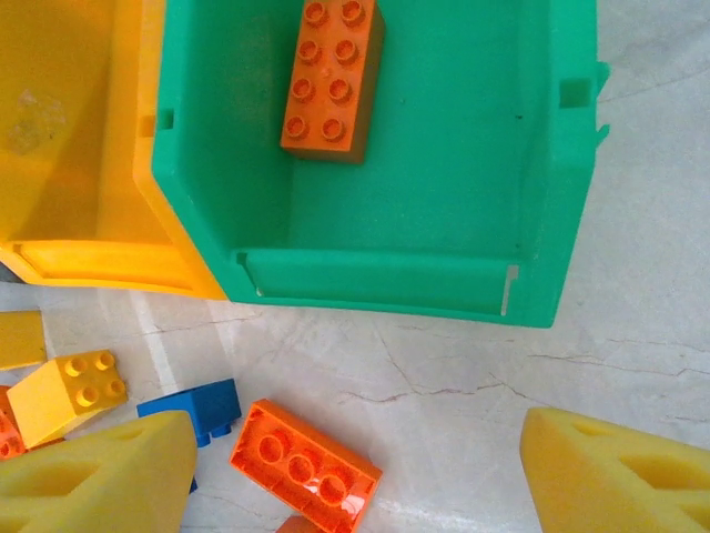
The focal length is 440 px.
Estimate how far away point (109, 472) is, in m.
0.065
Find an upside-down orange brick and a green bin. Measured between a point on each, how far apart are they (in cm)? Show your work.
Upside-down orange brick: at (305, 468), depth ~ 18.9 cm
Green bin: at (444, 279), depth ~ 14.0 cm
Difference across the image ~ 9.7 cm
Depth difference = 18.9 - 14.0 = 4.9 cm
Total distance = sqrt(difference across the image**2 + depth difference**2) = sqrt(9.7**2 + 4.9**2) = 10.9 cm
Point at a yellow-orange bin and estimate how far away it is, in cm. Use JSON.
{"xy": [67, 133], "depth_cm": 22.2}
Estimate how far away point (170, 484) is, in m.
0.082
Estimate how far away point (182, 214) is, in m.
0.143
